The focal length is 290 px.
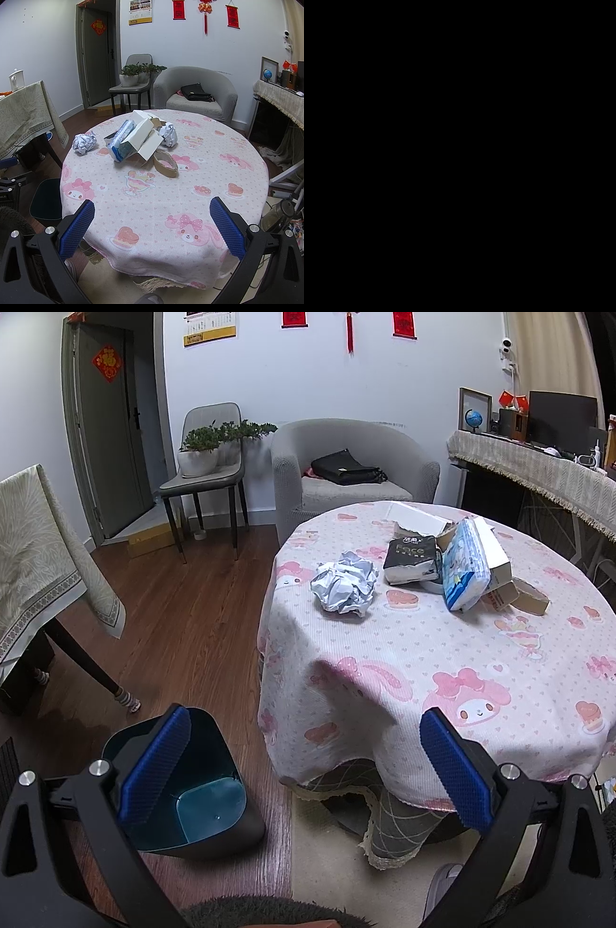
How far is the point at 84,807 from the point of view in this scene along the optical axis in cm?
4.4

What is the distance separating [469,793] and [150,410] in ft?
10.93

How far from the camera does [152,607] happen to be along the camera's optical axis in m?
1.15

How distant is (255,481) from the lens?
162.2 cm

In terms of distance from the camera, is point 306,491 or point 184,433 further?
point 184,433

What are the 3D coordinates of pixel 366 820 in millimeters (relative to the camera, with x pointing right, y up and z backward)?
(106, -353, -418)

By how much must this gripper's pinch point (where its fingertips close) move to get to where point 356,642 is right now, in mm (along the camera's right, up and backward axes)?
(39, 21, -88)

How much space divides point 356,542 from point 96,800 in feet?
1.17

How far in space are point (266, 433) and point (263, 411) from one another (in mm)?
211

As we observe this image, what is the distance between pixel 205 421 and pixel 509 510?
1.85 meters

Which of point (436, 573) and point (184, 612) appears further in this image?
point (184, 612)

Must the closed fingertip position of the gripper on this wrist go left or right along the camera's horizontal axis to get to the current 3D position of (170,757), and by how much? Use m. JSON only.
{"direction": "left", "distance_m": 0.045}

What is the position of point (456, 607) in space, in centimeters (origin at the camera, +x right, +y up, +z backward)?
(13.4, 1.1, -23.7)

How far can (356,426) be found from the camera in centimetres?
132.7

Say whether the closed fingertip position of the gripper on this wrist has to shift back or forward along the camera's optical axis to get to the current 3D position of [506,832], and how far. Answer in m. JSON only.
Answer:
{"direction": "back", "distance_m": 0.088}

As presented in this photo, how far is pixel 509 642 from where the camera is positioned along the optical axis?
210 mm

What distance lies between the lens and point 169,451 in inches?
57.22

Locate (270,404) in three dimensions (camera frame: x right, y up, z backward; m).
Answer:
(-0.204, 1.225, -1.314)

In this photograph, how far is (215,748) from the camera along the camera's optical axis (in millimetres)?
527

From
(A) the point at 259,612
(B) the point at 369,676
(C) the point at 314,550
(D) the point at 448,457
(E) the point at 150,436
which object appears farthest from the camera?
(E) the point at 150,436

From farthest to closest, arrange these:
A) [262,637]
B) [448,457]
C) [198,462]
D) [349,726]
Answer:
1. [448,457]
2. [198,462]
3. [262,637]
4. [349,726]

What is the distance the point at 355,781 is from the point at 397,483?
129.0 cm

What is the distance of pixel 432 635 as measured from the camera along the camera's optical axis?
0.22 meters

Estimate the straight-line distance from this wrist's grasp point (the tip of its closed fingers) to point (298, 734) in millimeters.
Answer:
144

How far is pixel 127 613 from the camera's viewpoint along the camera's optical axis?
3.691ft

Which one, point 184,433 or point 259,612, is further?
point 184,433

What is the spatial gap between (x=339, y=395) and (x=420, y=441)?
55.6 cm
